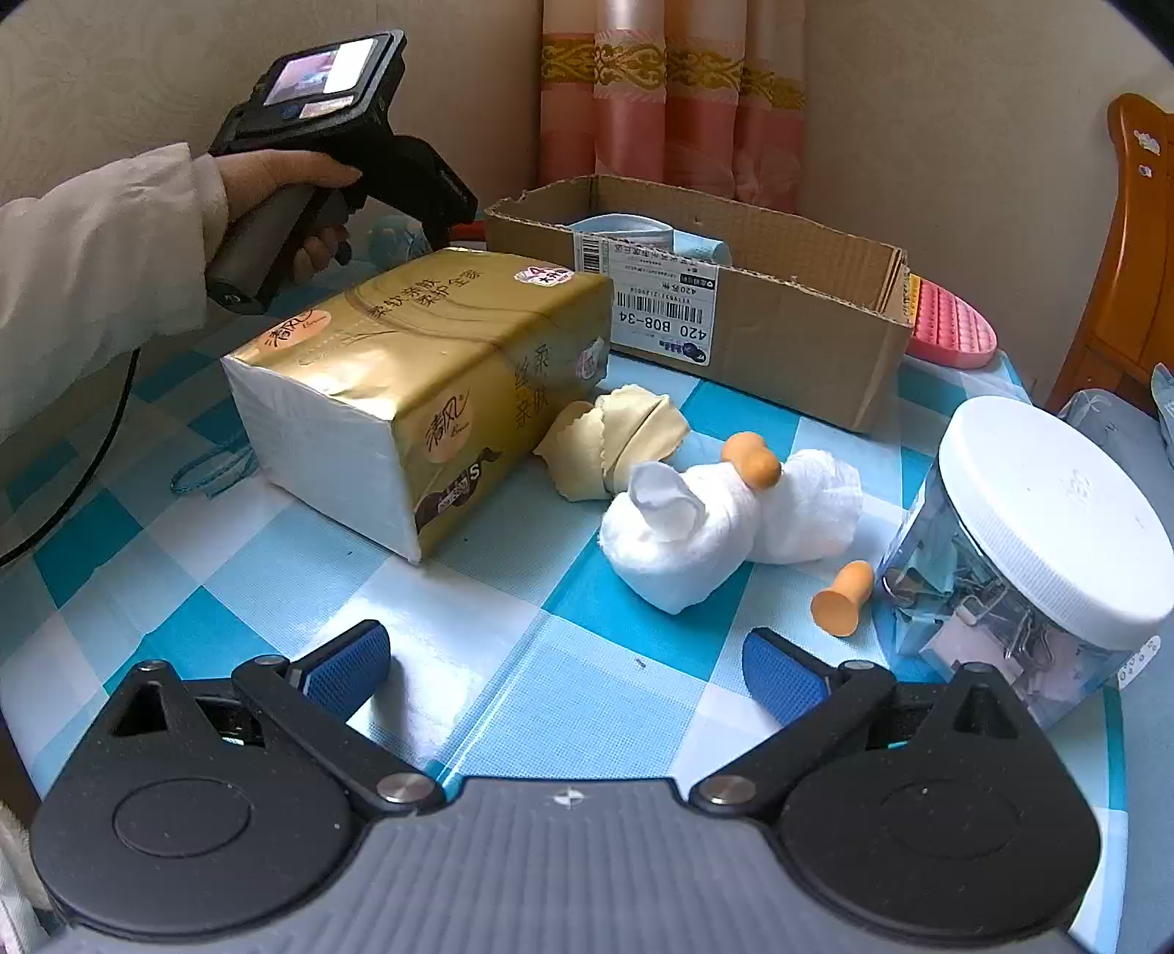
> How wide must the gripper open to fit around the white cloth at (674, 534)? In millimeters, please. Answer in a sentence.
From the image, the width of the white cloth at (674, 534) is estimated at 48 mm.
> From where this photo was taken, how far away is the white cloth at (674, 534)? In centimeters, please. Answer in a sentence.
The white cloth at (674, 534) has a depth from the camera of 14.7 cm.
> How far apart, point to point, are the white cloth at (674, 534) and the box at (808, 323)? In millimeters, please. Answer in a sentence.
The white cloth at (674, 534) and the box at (808, 323) sit about 140 mm from each other.
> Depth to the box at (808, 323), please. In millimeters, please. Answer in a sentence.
In camera coordinates, the box at (808, 323) has a depth of 220 mm.
